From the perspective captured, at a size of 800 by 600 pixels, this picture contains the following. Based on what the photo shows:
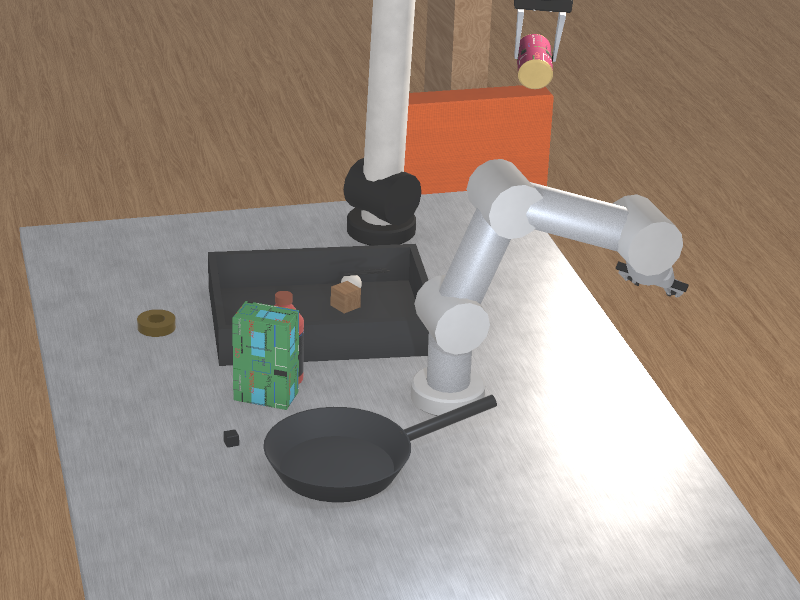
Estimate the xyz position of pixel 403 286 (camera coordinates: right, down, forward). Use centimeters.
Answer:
(0.7, -2.6, 365.1)

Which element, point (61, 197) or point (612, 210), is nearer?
point (612, 210)

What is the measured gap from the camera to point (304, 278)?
3638 millimetres

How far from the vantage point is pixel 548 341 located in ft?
11.44

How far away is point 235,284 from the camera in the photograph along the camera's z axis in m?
3.62

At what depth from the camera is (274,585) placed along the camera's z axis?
2.81m

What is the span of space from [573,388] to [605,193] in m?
2.82

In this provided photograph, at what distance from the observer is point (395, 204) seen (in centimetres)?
377.1

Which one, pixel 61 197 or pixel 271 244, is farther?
pixel 61 197

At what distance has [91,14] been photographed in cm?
739.4

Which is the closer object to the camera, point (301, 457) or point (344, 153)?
point (301, 457)

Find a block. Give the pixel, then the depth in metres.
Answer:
(231,438), 3.131 metres

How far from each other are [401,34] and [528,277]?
533mm

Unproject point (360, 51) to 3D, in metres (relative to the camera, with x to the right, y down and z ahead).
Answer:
(-0.149, -0.936, 7.138)

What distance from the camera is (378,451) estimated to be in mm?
3136

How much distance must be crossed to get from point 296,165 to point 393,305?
105.82 inches

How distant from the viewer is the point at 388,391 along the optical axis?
10.868 feet

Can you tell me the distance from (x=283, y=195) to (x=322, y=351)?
8.739ft
